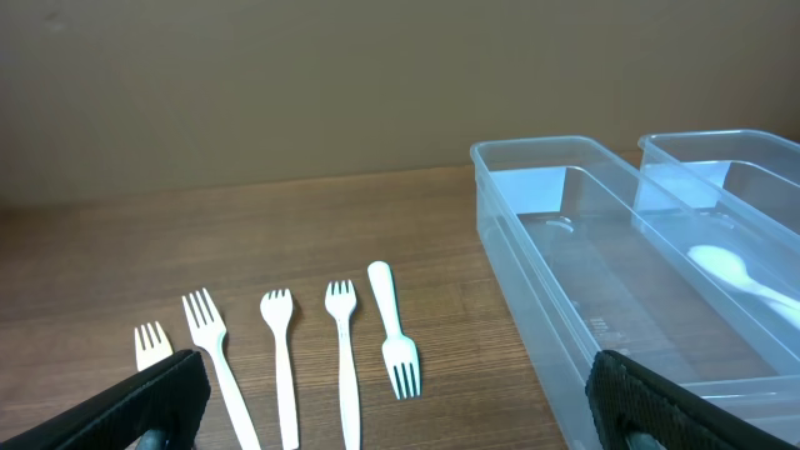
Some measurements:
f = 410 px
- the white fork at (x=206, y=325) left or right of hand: left
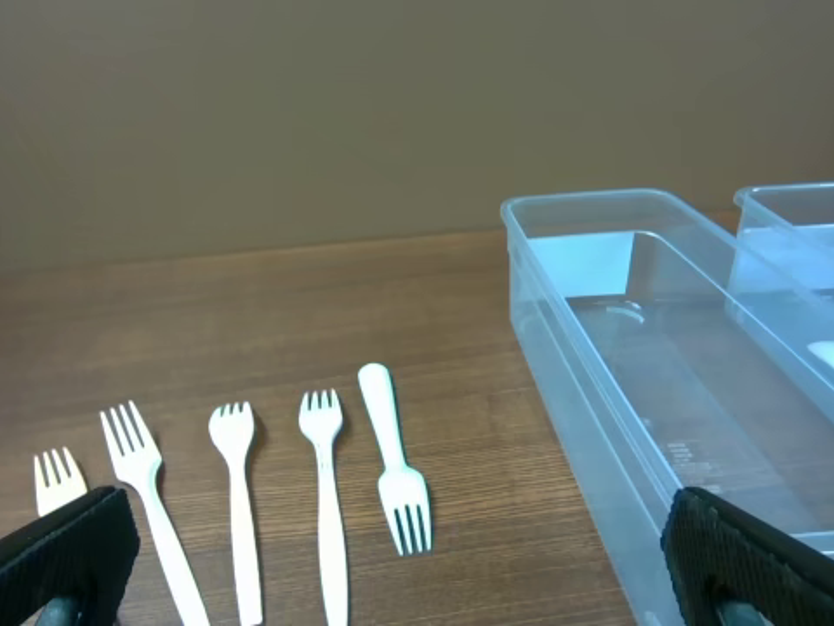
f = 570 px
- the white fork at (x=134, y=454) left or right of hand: left
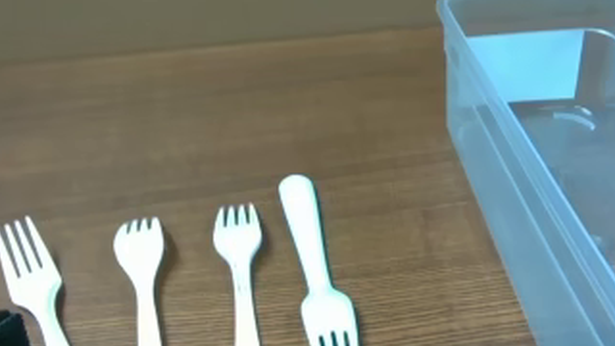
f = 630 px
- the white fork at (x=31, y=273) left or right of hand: left
